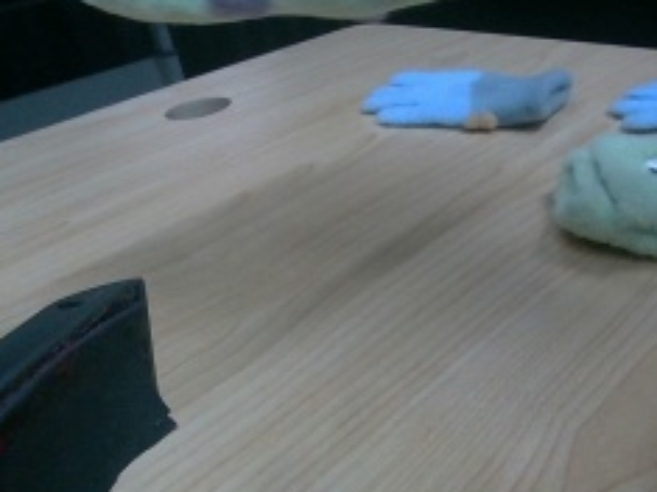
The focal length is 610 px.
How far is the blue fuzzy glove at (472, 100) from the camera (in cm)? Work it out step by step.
True size: about 13.0 cm
Edges: (364, 100), (566, 100)
Size in pixels = 566 - 364 = 202 px
Distance = focal length * true size / size in pixels = 610 * 13.0 / 202 = 39.3 cm
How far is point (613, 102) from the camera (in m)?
0.365
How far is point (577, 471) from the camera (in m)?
0.154
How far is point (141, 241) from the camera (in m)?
0.286
